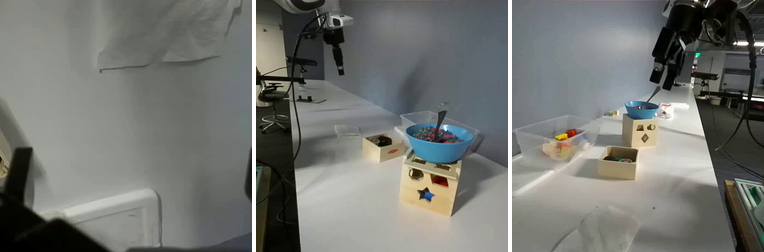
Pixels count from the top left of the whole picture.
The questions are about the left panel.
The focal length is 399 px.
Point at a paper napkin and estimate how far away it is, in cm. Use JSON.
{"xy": [169, 9], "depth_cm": 48.4}
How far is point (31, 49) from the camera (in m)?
0.474
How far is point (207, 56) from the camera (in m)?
0.531
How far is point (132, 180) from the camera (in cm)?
61.6
